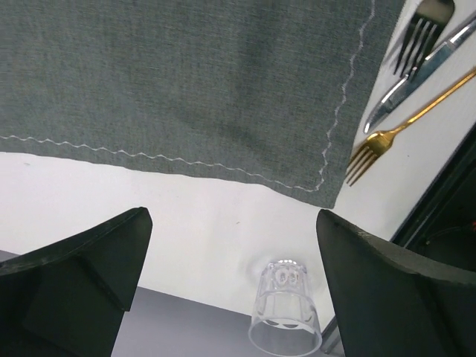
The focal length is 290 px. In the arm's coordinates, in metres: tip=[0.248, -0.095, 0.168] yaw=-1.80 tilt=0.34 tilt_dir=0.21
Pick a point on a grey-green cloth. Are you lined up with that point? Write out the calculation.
Grey-green cloth: pixel (245, 91)
Where the gripper would land: (260, 109)
Error right in the image: about -0.014 m
Error up in the image: about 0.018 m
Image right, in the arm's axes = (cos(yaw), sin(yaw)) = (cos(-1.80), sin(-1.80)) = (-0.227, -0.974)
Image up, in the arm's axes = (-sin(yaw), cos(yaw)) = (0.974, -0.227)
Move = error right * image right + error up * image up = -0.014 * (-0.227, -0.974) + 0.018 * (0.974, -0.227) = (0.021, 0.010) m
New position = tip + move = (0.248, -0.095) + (0.021, 0.010) = (0.269, -0.085) m
Length of the move = sqrt(0.021^2 + 0.010^2) = 0.023 m
Lined up (within 0.02 m)? 0.023 >= 0.02, so no
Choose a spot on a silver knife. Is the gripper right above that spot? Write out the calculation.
Silver knife: pixel (404, 87)
Where the gripper would land: (260, 109)
Error right in the image: about 0.126 m
Error up in the image: about 0.027 m
Image right, in the arm's axes = (cos(yaw), sin(yaw)) = (cos(-1.80), sin(-1.80)) = (-0.227, -0.974)
Image up, in the arm's axes = (-sin(yaw), cos(yaw)) = (0.974, -0.227)
Move = error right * image right + error up * image up = 0.126 * (-0.227, -0.974) + 0.027 * (0.974, -0.227) = (-0.002, -0.129) m
New position = tip + move = (0.248, -0.095) + (-0.002, -0.129) = (0.246, -0.224) m
Length of the move = sqrt((-0.002)^2 + (-0.129)^2) = 0.129 m
Lined up (within 0.02 m)? 0.129 >= 0.02, so no
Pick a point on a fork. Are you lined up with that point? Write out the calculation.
Fork: pixel (430, 18)
Where the gripper would land: (260, 109)
Error right in the image: about 0.130 m
Error up in the image: about 0.080 m
Image right, in the arm's axes = (cos(yaw), sin(yaw)) = (cos(-1.80), sin(-1.80)) = (-0.227, -0.974)
Image up, in the arm's axes = (-sin(yaw), cos(yaw)) = (0.974, -0.227)
Move = error right * image right + error up * image up = 0.130 * (-0.227, -0.974) + 0.080 * (0.974, -0.227) = (0.048, -0.145) m
New position = tip + move = (0.248, -0.095) + (0.048, -0.145) = (0.296, -0.240) m
Length of the move = sqrt(0.048^2 + (-0.145)^2) = 0.153 m
Lined up (within 0.02 m)? 0.153 >= 0.02, so no
